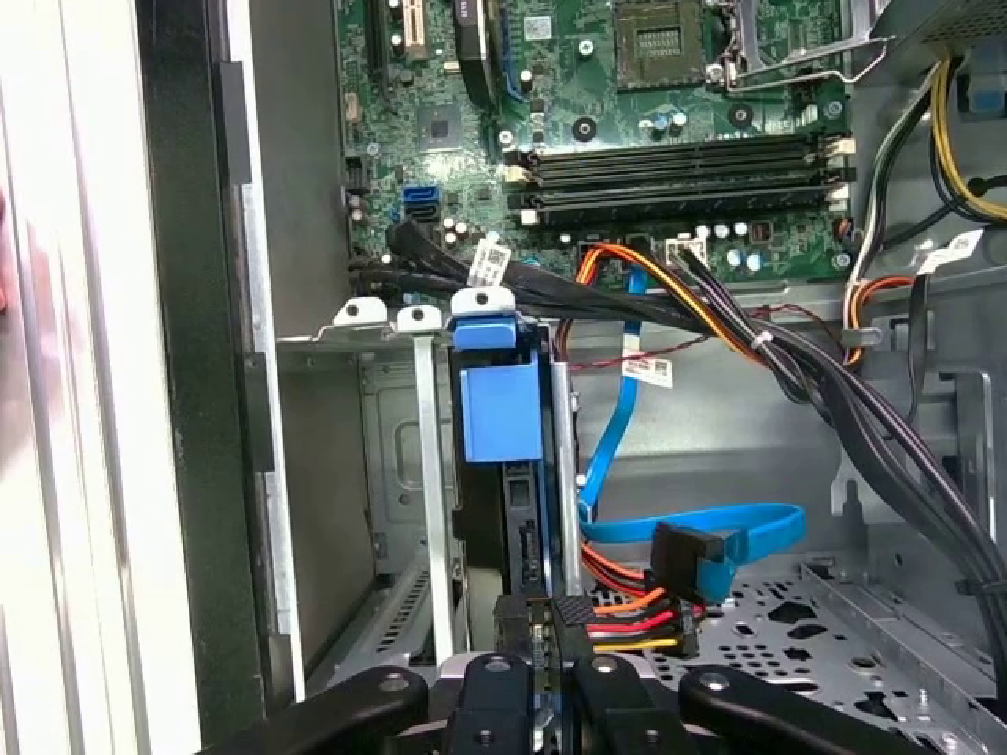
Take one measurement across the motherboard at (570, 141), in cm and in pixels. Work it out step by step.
Physical size ≈ 23.9 cm
Endpoints: (345, 141), (852, 141)
Size in the image = 852 - 345 = 507 px
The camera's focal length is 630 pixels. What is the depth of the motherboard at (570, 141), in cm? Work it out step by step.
Depth = focal length · physical size / size in the image = 630 · 23.9 / 507 = 29.7 cm
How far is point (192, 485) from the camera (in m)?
0.161
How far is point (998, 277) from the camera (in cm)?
20.1
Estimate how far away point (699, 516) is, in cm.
21.1
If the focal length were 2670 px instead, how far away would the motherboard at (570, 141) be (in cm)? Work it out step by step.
Depth = focal length · physical size / size in the image = 2670 · 23.9 / 507 = 125.9 cm
